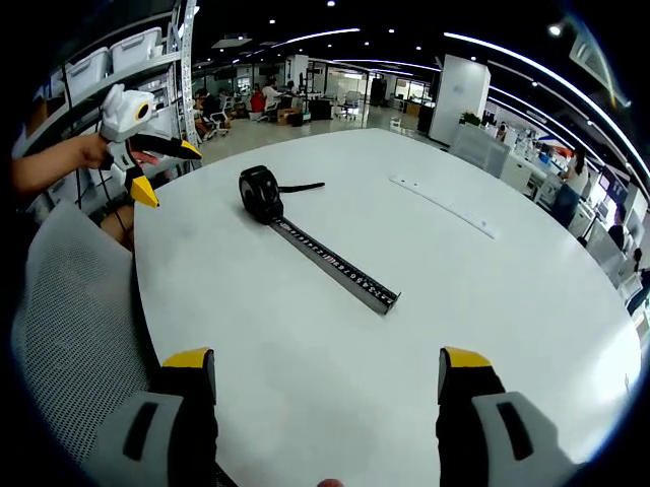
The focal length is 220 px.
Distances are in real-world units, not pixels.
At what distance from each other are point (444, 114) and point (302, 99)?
3479mm

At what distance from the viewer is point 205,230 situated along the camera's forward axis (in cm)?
33.2

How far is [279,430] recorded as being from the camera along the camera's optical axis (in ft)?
0.46

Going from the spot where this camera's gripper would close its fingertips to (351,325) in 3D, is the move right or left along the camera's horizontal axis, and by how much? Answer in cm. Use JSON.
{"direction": "right", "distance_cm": 2.2}

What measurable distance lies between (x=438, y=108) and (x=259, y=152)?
5.49 metres

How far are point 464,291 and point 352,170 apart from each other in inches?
15.78

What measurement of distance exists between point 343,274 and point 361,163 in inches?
16.73

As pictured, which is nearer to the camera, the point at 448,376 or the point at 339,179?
the point at 448,376

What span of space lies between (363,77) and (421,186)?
21.637 feet

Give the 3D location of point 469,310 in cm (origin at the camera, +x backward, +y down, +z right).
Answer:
(-24.4, 8.4, 19.6)

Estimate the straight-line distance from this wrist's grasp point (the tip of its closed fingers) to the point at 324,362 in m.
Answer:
0.09

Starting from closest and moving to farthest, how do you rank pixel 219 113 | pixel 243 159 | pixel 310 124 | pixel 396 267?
1. pixel 396 267
2. pixel 243 159
3. pixel 219 113
4. pixel 310 124

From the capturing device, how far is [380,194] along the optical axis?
1.476 feet

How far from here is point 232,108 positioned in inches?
169.53

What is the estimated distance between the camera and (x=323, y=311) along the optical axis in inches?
9.46

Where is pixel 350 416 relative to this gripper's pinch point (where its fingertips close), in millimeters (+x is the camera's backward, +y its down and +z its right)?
(-31, 94, 17)

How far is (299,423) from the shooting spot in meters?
0.15

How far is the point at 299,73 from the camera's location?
14.462 feet

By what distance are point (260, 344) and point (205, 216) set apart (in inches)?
11.06

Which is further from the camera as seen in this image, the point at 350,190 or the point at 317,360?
the point at 350,190

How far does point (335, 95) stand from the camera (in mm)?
4834

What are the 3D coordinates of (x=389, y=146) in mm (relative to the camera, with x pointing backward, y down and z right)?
(-756, -412, 241)

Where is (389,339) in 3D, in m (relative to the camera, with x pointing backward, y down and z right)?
(-0.218, 0.099, 0.068)

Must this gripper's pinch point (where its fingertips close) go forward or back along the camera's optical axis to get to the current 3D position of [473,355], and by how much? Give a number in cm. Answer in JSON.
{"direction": "back", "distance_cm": 4.0}

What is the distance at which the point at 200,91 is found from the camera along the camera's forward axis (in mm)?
2860

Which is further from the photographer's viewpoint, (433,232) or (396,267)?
(433,232)

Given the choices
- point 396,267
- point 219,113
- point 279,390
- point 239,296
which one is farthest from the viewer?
point 219,113
